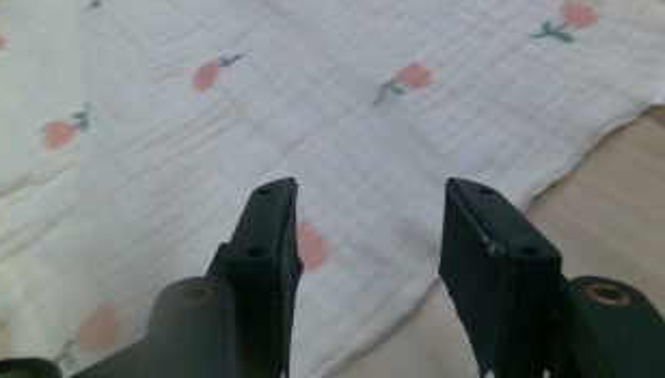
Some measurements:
Looking at this photo, what's the depth of pixel [309, 76]? Answer: 20.2 cm, roughly.
Looking at this photo, what's the depth of pixel [545, 262]? Answer: 6.9 cm, roughly.
Looking at this photo, what's the depth of pixel [530, 340]? Answer: 7.2 cm, roughly.
Looking at this photo, what's the depth of pixel [52, 290]? Answer: 16.8 cm, roughly.
Looking at this photo, what's the depth of pixel [363, 314]? Answer: 14.7 cm, roughly.
Looking at this photo, what's the depth of pixel [568, 44]? Answer: 18.9 cm, roughly.
Quick one: depth of pixel [270, 268]? Answer: Maybe 7.2 cm.
